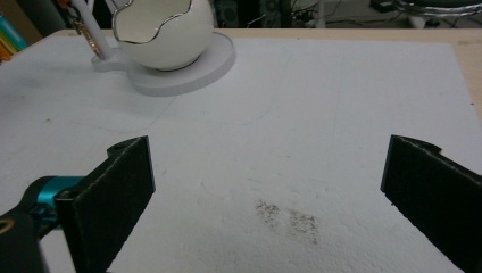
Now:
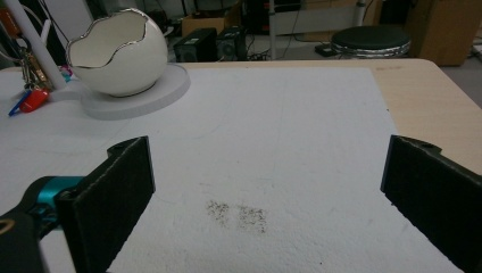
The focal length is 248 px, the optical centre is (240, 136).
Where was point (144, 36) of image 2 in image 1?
[190, 7]
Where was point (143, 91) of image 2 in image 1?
[188, 65]
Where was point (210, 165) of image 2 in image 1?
[259, 158]
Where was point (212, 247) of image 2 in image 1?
[261, 252]
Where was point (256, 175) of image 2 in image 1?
[308, 175]
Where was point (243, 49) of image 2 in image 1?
[288, 4]
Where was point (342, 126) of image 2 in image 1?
[411, 123]
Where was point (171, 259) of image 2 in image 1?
[220, 260]
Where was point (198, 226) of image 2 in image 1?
[247, 227]
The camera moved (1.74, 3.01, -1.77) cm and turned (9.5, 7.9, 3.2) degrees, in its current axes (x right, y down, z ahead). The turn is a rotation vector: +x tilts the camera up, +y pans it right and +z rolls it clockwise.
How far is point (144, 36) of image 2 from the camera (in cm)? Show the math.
Same point in image 1: (190, 7)
Lens distortion: small
With the camera's turn undone = (190, 7) rotated by (-9.5, -7.9, -3.2) degrees = (152, 55)
Parallax in y = 55 − 36 = 19 px
Pixels from centre = 55 − 136 = -81 px
Depth = (focal length × move down − pixels from centre × move ahead) / parallax = (248 × 3.01 − (-81) × (-1.77)) / 19 = (746.48 − 143.37) / 19 = 603.11 / 19 = 31.7 cm
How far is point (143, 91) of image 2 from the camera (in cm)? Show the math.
Same point in image 1: (188, 65)
Lens distortion: small
With the camera's turn undone = (188, 65) rotated by (-9.5, -7.9, -3.2) degrees = (150, 110)
Parallax in y = 110 − 91 = 19 px
Pixels from centre = 110 − 136 = -26 px
Depth = (focal length × move down − pixels from centre × move ahead) / parallax = (248 × 3.01 − (-26) × (-1.77)) / 19 = (746.48 − 46.02) / 19 = 700.46 / 19 = 36.9 cm
